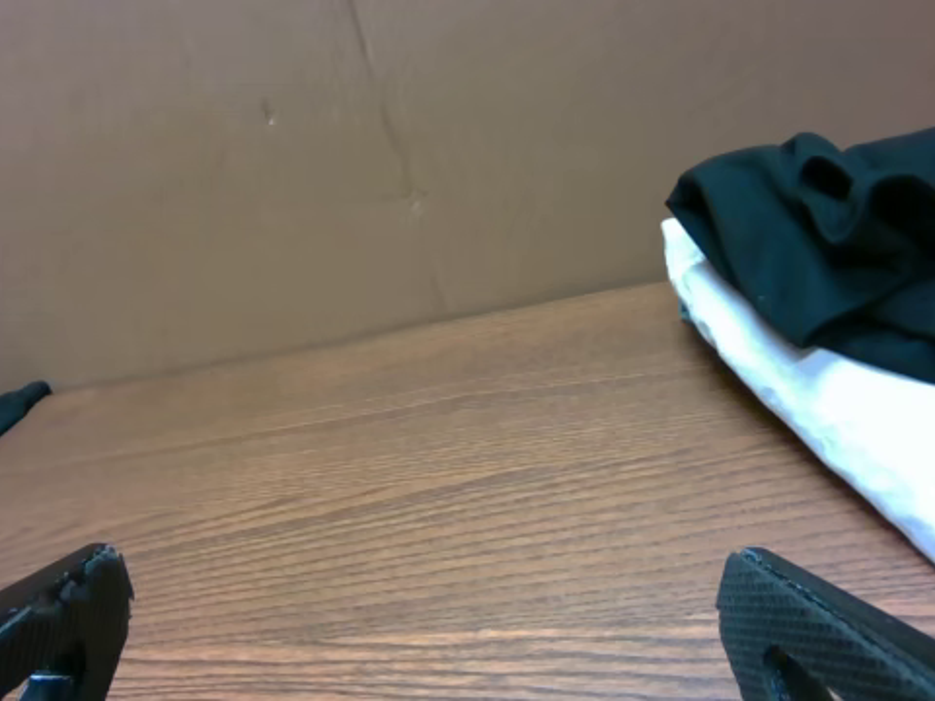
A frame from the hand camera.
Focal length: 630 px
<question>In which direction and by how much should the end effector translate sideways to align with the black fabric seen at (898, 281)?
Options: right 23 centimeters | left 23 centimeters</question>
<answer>right 23 centimeters</answer>
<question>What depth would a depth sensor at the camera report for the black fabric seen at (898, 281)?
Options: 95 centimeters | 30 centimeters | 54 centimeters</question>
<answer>30 centimeters</answer>
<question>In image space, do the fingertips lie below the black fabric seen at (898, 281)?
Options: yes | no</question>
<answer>yes</answer>
